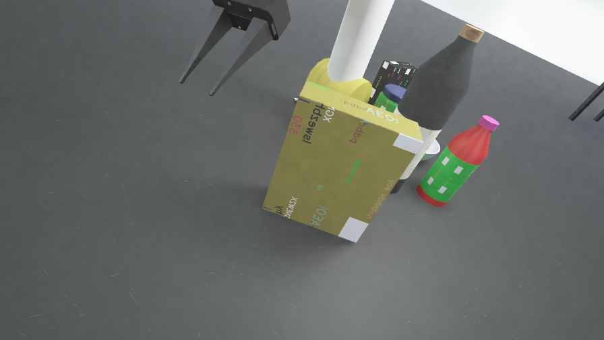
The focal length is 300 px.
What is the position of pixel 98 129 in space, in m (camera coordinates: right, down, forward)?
(-0.332, -0.066, 0.495)

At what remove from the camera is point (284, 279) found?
0.392m

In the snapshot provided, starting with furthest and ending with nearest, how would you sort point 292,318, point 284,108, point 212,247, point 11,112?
point 284,108 → point 11,112 → point 212,247 → point 292,318

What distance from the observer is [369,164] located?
1.282ft

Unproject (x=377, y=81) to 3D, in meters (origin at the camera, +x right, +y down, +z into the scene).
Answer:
(0.181, -0.213, 0.728)

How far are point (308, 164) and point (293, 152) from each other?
0.089ft

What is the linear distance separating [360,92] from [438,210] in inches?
11.32

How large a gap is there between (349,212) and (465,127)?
31.81 inches

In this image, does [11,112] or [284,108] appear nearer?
[11,112]

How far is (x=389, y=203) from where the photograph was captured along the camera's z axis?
0.585 m

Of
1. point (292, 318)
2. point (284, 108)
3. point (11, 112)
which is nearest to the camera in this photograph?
point (292, 318)

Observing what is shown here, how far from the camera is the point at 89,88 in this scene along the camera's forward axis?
0.570 metres

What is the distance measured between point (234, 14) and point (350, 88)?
0.876 ft

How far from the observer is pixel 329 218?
45.8 centimetres

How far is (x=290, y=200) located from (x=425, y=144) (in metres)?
0.264

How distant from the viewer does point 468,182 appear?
0.748m

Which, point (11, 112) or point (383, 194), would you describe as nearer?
point (383, 194)

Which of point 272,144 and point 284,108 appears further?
point 284,108

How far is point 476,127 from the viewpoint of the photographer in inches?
21.57

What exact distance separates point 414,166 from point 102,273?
1.679 feet

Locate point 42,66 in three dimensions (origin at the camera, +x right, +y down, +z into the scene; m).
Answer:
(-0.495, -0.198, 0.578)

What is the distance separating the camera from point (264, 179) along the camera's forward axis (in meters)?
0.527

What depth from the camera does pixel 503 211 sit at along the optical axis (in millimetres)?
693
